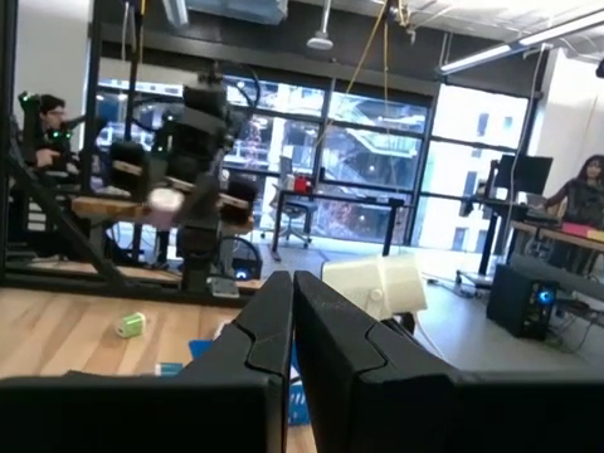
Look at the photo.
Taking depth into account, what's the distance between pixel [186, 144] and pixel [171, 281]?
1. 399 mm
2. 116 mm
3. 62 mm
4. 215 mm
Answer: 1. 399 mm
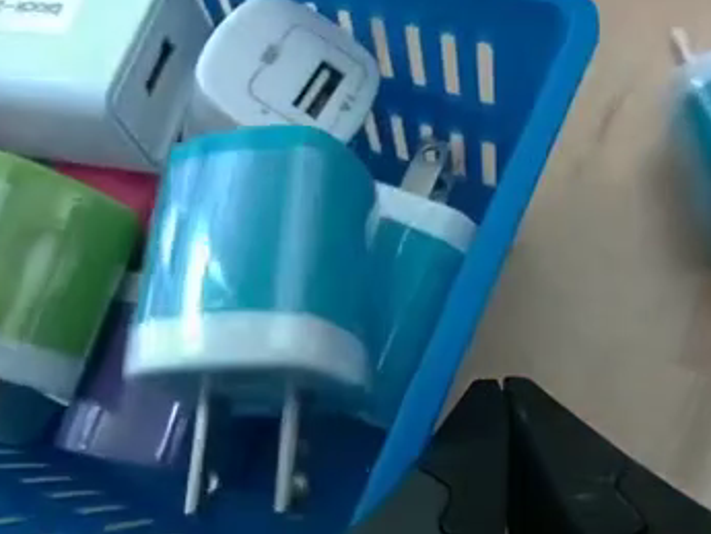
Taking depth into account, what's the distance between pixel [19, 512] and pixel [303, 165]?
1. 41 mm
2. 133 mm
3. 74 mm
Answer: 3. 74 mm
